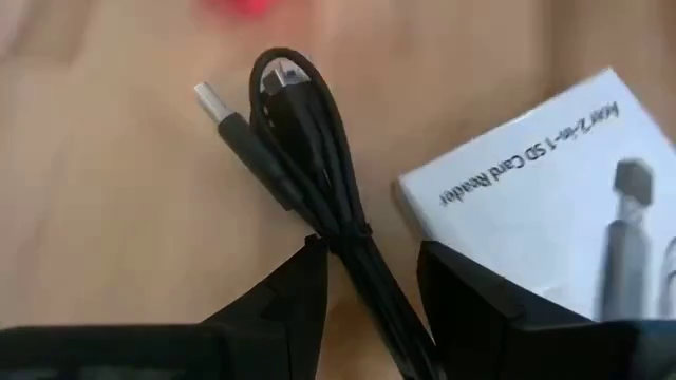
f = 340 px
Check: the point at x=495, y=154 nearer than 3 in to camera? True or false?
false
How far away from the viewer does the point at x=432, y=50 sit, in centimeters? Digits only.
12.9
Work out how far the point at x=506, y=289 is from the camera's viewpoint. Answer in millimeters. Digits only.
70
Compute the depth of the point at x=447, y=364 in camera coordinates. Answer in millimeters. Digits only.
83
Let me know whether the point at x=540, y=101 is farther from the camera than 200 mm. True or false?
false
